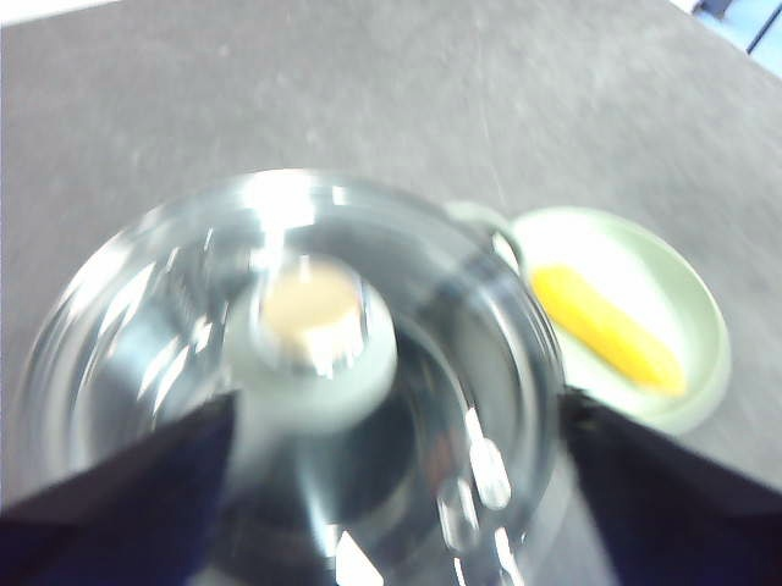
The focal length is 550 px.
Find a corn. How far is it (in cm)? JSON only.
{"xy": [615, 336], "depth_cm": 41.4}
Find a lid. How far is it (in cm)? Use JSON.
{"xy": [384, 353], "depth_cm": 22.8}
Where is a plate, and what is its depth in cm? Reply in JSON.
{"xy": [642, 275], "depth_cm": 48.4}
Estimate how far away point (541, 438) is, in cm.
26.8
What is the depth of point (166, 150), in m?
0.495
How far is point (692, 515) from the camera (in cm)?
6.7
